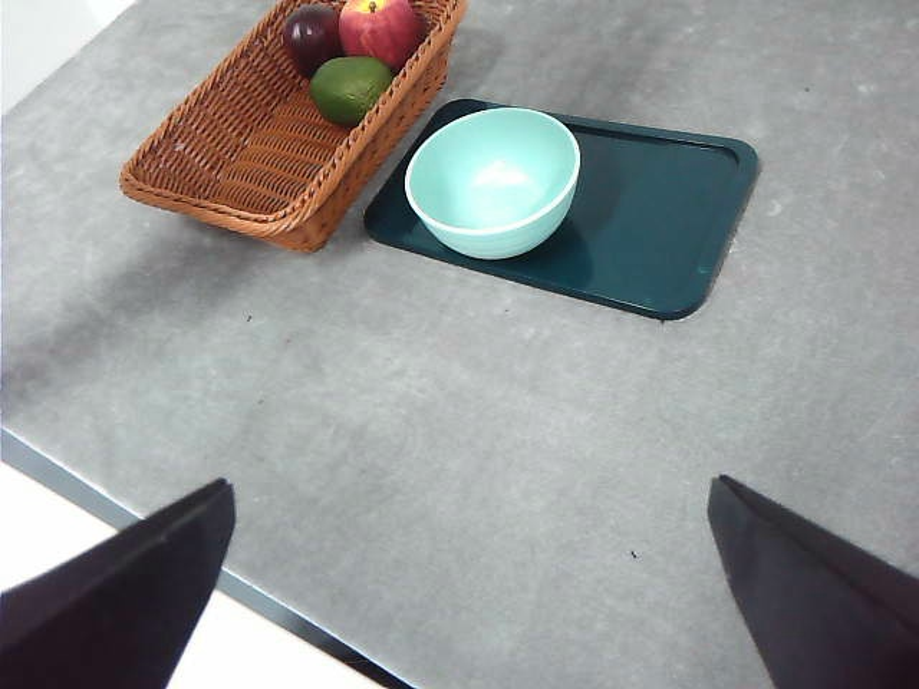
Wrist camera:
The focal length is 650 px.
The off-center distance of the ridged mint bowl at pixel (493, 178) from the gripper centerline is 17 mm to the right.
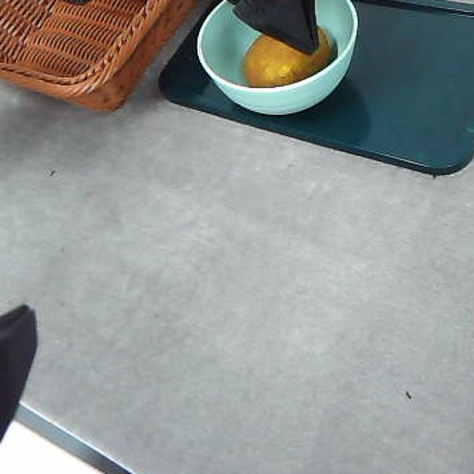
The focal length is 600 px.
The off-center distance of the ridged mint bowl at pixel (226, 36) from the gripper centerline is 24 mm to the left.
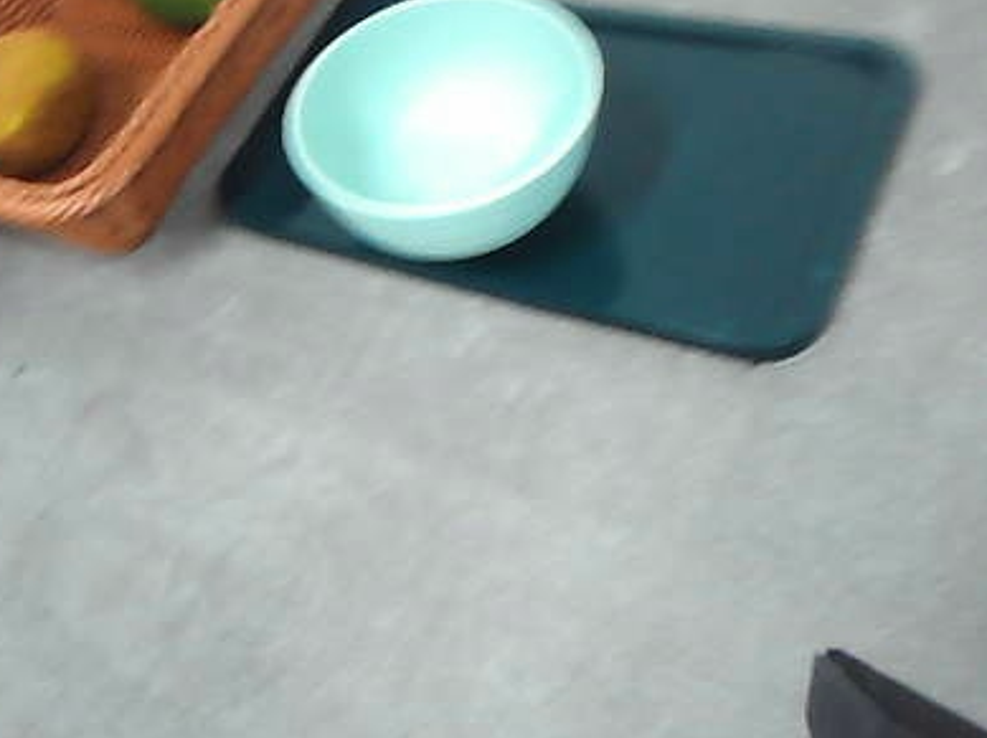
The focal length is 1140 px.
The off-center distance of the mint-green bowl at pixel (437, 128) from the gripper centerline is 21 mm to the right.
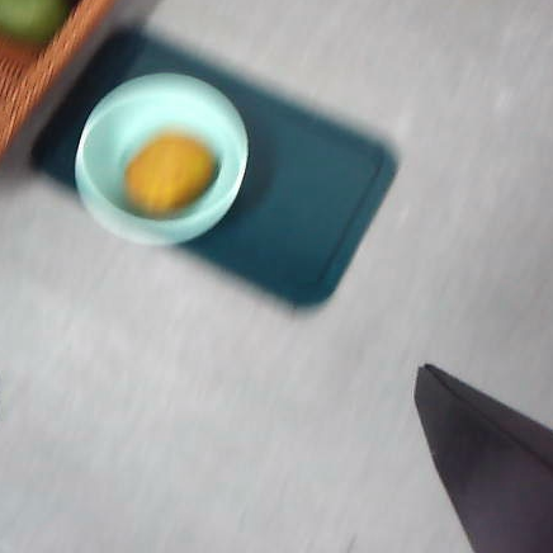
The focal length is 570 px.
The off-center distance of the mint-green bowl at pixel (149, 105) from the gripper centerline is 43 mm to the left.
